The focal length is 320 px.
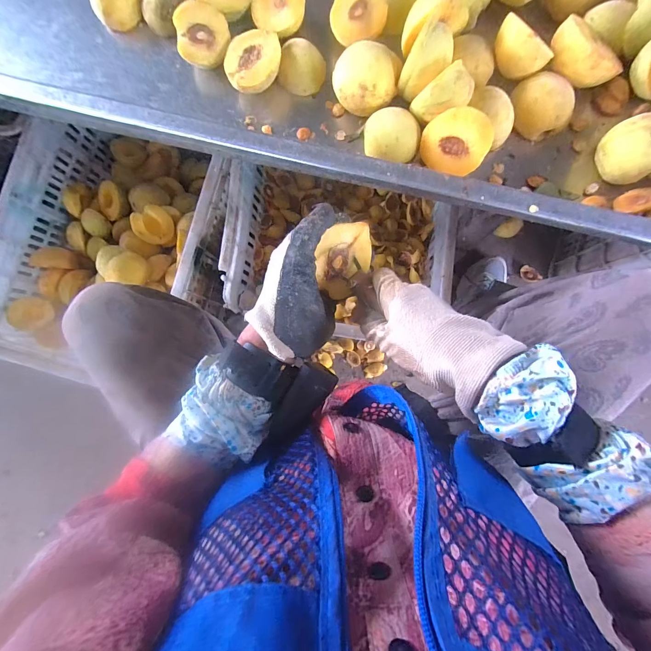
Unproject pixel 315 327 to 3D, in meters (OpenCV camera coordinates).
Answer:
(-0.009, 0.002, 0.294)

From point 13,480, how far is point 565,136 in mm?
1313

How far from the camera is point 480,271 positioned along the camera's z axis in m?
0.72

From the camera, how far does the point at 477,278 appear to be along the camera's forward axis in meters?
0.70

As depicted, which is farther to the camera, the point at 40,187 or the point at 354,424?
the point at 40,187

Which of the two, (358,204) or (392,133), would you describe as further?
(358,204)

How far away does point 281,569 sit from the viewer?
0.16 metres

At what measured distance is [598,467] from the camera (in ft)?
0.65

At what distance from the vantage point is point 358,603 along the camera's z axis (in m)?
0.17

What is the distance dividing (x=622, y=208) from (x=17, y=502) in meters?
1.34

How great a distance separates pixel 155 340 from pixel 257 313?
167 millimetres

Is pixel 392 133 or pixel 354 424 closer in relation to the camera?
pixel 354 424

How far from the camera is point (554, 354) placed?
0.22 metres

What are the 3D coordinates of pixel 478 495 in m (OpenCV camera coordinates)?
(0.091, 0.101, 0.190)

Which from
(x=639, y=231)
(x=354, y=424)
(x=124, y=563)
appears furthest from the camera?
(x=639, y=231)

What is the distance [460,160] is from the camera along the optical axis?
0.35 meters

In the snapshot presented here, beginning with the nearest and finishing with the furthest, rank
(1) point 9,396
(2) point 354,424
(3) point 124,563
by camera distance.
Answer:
1. (3) point 124,563
2. (2) point 354,424
3. (1) point 9,396

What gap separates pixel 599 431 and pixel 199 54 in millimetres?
550

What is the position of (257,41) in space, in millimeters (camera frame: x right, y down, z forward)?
(-79, -330, 373)

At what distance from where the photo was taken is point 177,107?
41.5cm

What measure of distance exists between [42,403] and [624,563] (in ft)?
3.74

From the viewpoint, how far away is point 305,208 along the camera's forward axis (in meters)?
0.61

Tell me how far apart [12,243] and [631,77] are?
93.1 cm
